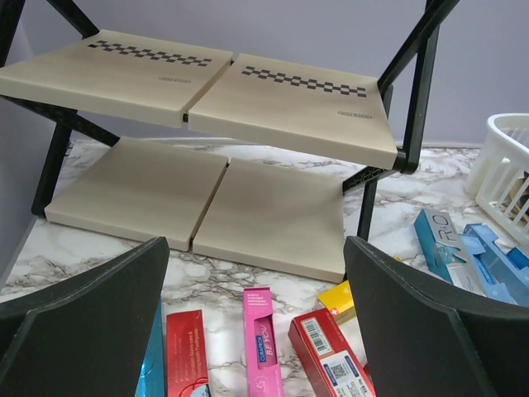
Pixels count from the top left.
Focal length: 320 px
Q: Looking at the picture, is the red box at pixel 333,368 to the right or to the left of the fingertips?
A: Right
Q: Is the pink box at pixel 263,368 within 60 centimeters of the gripper's fingertips by straight-line distance? (yes/no)
A: Yes
